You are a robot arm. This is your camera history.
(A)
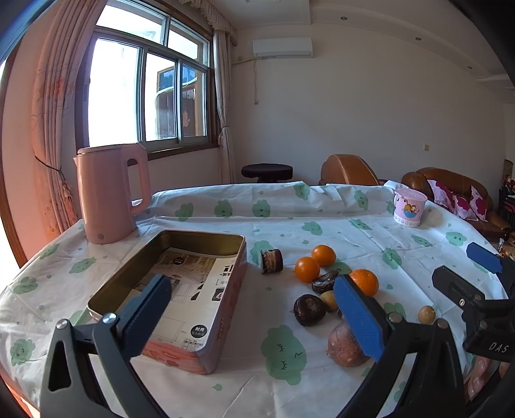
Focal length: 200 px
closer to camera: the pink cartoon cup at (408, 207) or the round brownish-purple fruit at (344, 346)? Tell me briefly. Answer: the round brownish-purple fruit
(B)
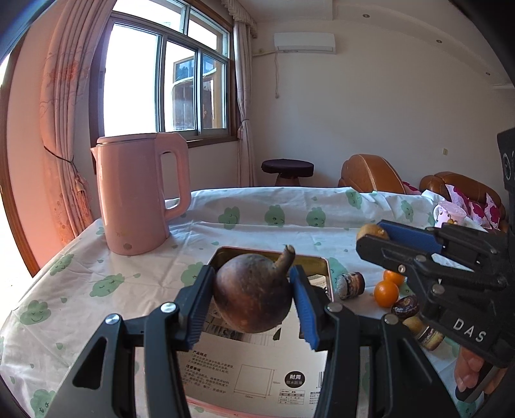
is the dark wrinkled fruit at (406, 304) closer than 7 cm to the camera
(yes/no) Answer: no
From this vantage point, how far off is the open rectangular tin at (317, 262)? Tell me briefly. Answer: 24.3 cm from the camera.
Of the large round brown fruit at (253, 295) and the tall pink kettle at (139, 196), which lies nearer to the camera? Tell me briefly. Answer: It's the large round brown fruit.
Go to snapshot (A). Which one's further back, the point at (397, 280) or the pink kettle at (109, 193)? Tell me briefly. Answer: My answer is the pink kettle at (109, 193).
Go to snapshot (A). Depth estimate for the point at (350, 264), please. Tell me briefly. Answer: It's 28.9 cm away.
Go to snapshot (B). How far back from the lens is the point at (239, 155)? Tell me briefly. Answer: That's 231.4 cm.
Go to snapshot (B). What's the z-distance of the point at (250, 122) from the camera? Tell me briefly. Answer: About 239.0 cm from the camera.
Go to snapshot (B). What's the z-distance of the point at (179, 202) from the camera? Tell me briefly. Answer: I'd estimate 36.2 cm.
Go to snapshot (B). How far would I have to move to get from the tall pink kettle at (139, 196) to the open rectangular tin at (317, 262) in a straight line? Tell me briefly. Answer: Approximately 30.1 cm.
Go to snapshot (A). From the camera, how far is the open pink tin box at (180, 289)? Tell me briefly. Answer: Around 24.6 cm.
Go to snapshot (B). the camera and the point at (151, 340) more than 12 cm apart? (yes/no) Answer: no
